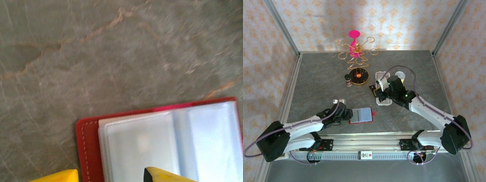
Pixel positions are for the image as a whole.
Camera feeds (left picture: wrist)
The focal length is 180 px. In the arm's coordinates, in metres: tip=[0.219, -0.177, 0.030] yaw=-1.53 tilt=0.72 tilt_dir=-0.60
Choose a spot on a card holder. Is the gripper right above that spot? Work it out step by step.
Card holder: at (86, 156)
Going straight down, the gripper lands at: (96, 170)
Gap right in the picture ≈ -0.007 m
Gap up in the picture ≈ 0.009 m
Picture right, in the arm's axes = (cos(yaw), sin(yaw)) = (cos(-1.53), sin(-1.53)) = (0.041, -0.999)
Picture up, in the arm's axes = (-sin(yaw), cos(yaw)) = (0.999, 0.041)
Move = gap right × picture right + gap up × picture up = -0.007 × (0.041, -0.999) + 0.009 × (0.999, 0.041) = (0.009, 0.007) m
Goal = tip + move = (0.219, -0.177) + (0.009, 0.007) = (0.228, -0.170) m
Distance to move = √(0.009² + 0.007²) = 0.011 m
Lined up (within 0.02 m)? 0.011 < 0.02, so yes
